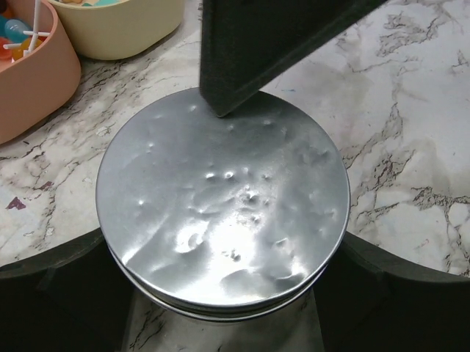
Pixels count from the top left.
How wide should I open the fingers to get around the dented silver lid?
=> Around 78 mm.
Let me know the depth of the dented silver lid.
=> Around 87 mm.
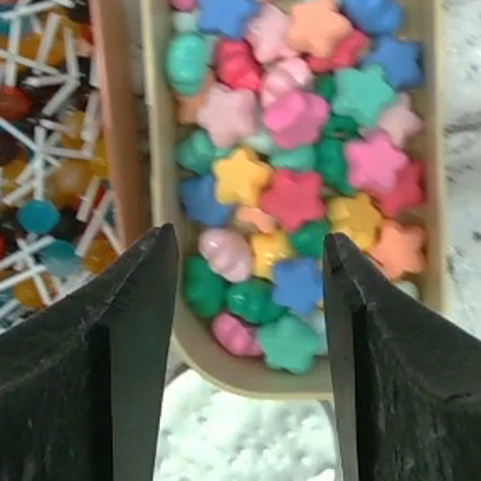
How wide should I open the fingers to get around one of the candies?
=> Around 23 mm.
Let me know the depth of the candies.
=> Around 233 mm.
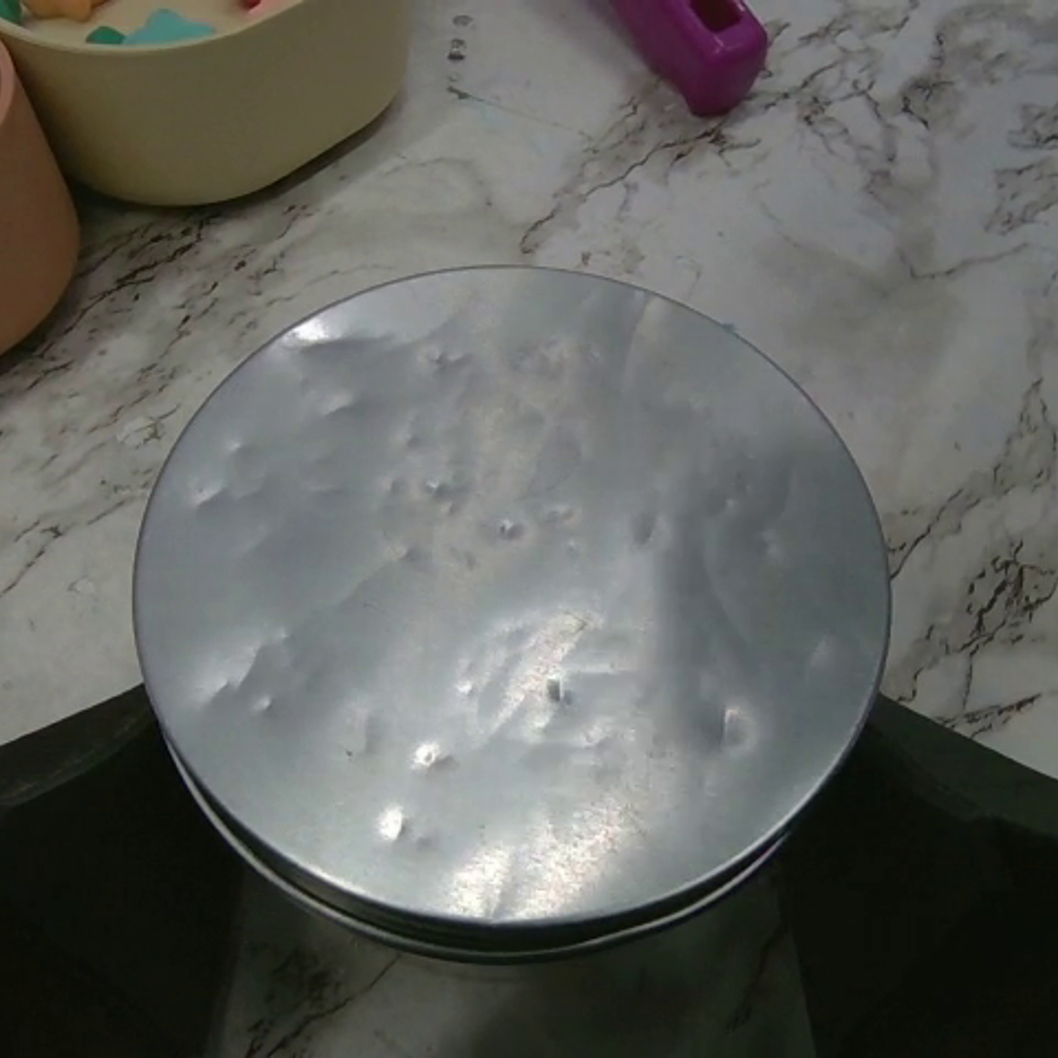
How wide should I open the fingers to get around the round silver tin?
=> Around 78 mm.
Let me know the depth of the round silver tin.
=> Around 89 mm.
